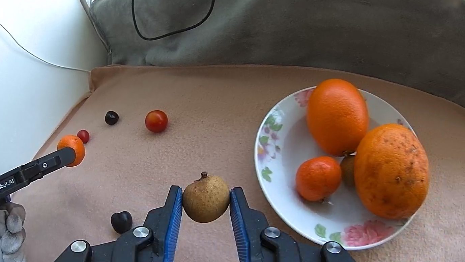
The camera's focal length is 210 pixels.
(1) the small round brown fruit located at (205, 198), width
I need it in m.
Solution: 0.029 m
(2) distance camera the small tangerine
I need it in m.
Solution: 0.140 m
(3) From the camera's point of view, which is nearer: the brownish fruit located at (348, 168) or the plate?
Solution: the brownish fruit
